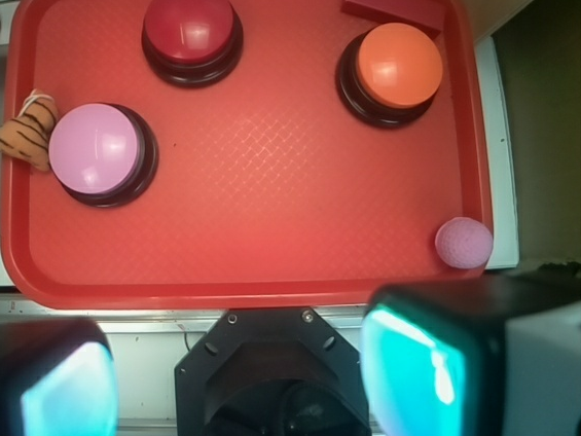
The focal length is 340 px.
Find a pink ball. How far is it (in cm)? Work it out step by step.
Pixel: (464, 241)
Edge pixels: (434, 243), (493, 243)
Apparent span = 493 − 434 = 59 px
Actual span ≈ 4.5 cm
Distance = focal length × actual span / apparent span = 340 × 4.5 / 59 = 25.9 cm
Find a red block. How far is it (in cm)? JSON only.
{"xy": [393, 3], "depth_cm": 28.1}
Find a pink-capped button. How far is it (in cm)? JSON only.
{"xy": [96, 150], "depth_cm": 25.1}
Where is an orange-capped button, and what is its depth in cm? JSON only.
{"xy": [398, 66], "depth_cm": 25.6}
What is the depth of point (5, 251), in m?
0.271
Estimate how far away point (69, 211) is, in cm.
28.4
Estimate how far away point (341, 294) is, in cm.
27.0
